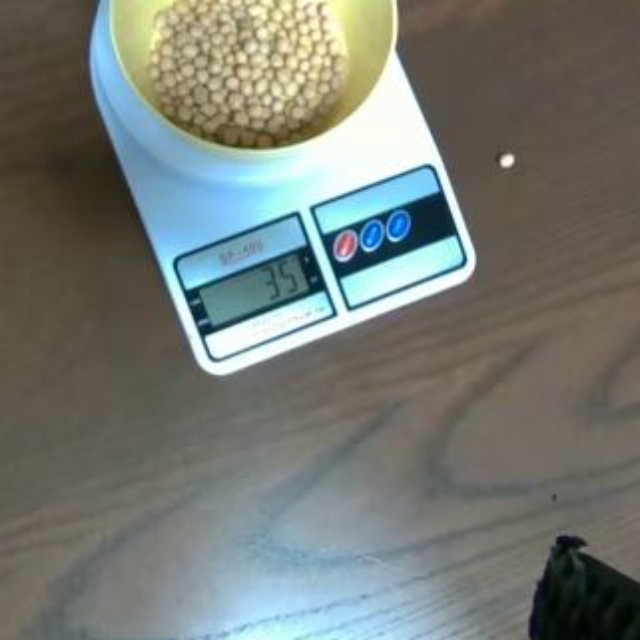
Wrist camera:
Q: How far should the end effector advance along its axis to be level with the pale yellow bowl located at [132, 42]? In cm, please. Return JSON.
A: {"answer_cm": 24.2}
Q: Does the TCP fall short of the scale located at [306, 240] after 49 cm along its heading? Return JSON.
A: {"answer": false}
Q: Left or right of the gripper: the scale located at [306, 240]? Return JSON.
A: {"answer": "right"}
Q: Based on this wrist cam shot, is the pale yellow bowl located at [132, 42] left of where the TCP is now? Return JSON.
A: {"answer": true}
